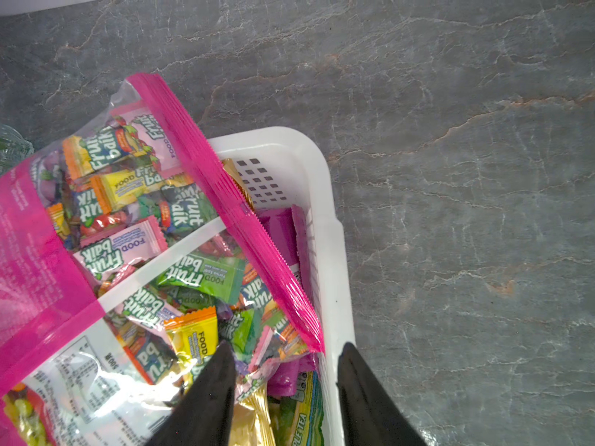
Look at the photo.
(1) How far ahead of your fingertips is the purple bag near (280, 232), counting only the way the gripper faces?
A. 4.0 in
B. 1.3 in
C. 2.3 in
Solution: A.
(2) The gripper needs to line up with the purple bag near (280, 232); what side-to-side move does that take? I need it in inches.
Solution: left: 0.1 in
